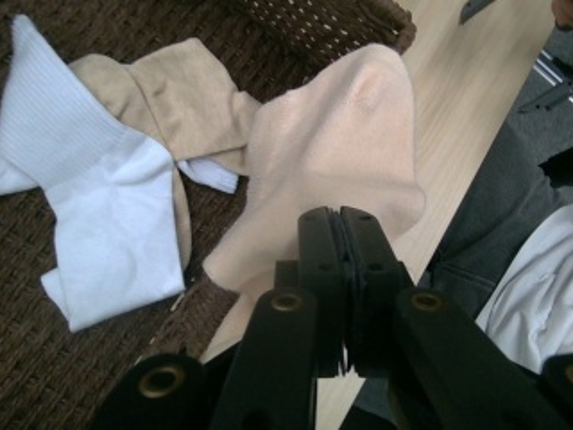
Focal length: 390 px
A straight line from the spot at pixel (74, 233) to the white sock at (97, 206) would be 0.023 m long.
A straight line from the spot at pixel (153, 86) to the spot at pixel (154, 305) would be 0.159 m long.
A straight line from the spot at pixel (156, 405) to the spot at pixel (70, 276) would be 0.248 m long.
